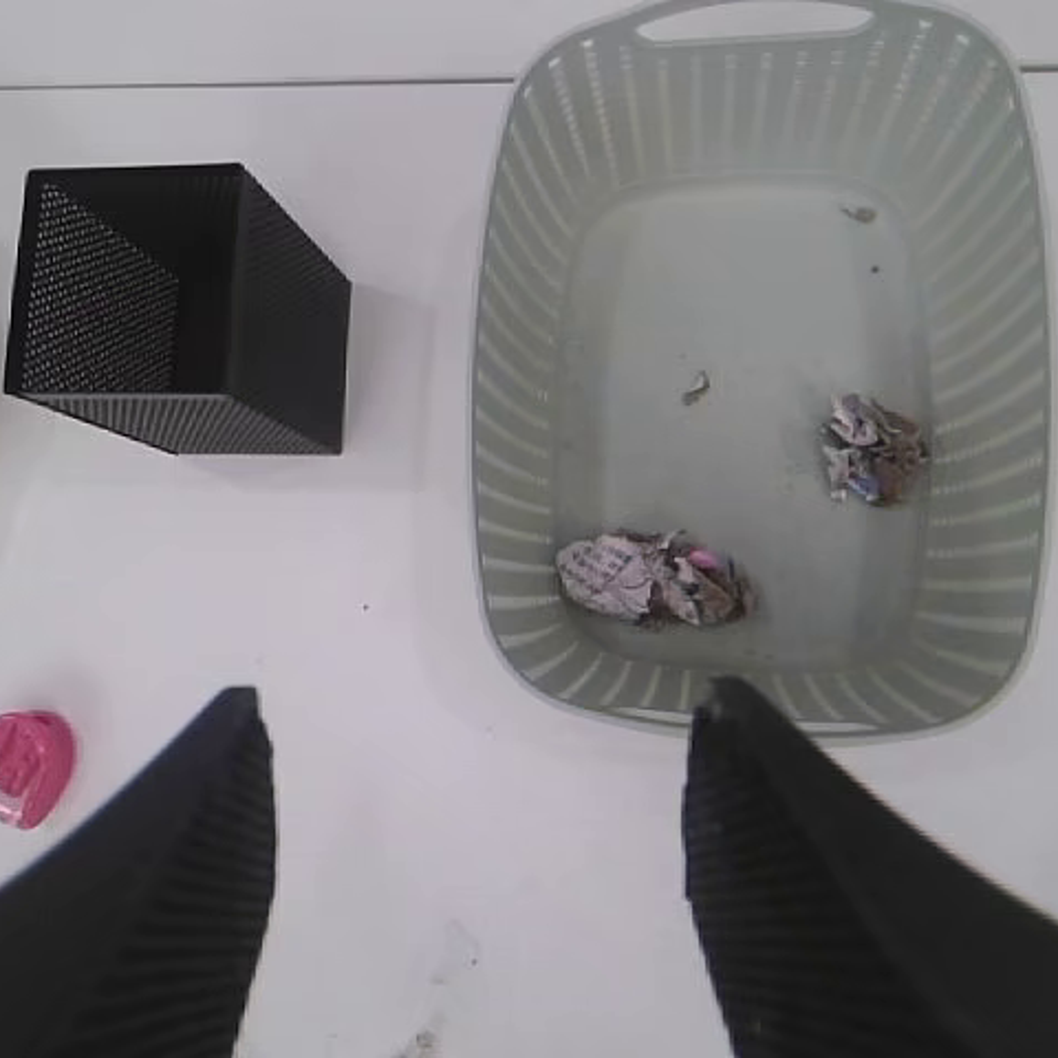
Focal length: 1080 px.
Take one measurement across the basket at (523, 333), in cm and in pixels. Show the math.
Actual size ≈ 16.0 cm
Opposite edges: (472, 370), (1050, 370)
Size in pixels = 1050 − 472 = 578 px
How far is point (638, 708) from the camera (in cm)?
30.7
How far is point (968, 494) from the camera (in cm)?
34.4
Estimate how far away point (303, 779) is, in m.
0.406
